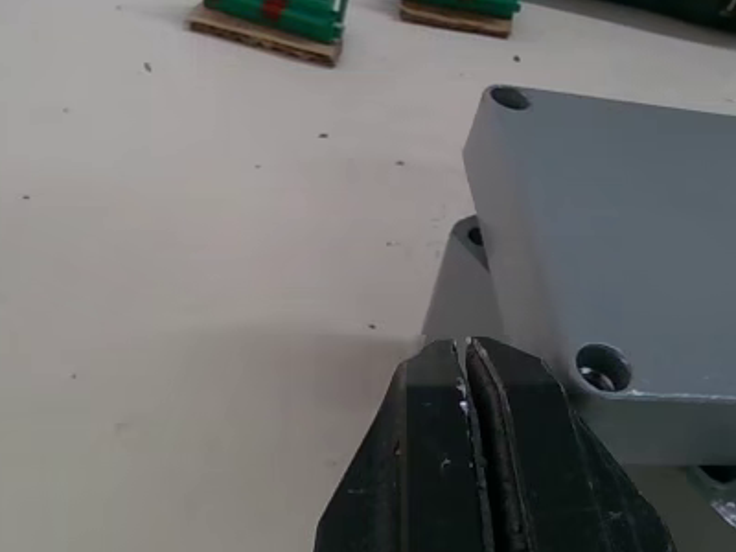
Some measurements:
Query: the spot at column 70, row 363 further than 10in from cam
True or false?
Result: False
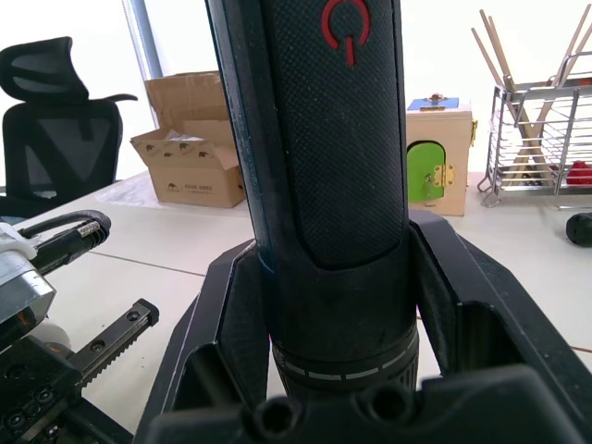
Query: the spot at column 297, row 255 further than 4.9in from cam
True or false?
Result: False
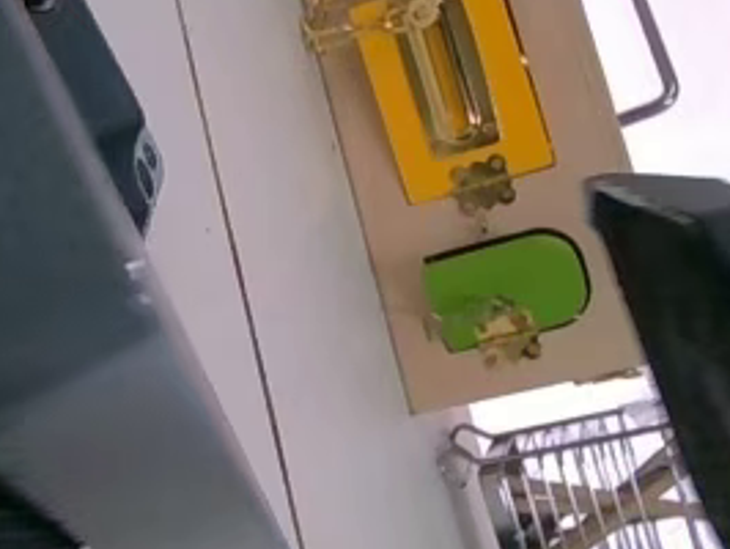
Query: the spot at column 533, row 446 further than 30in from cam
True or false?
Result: False
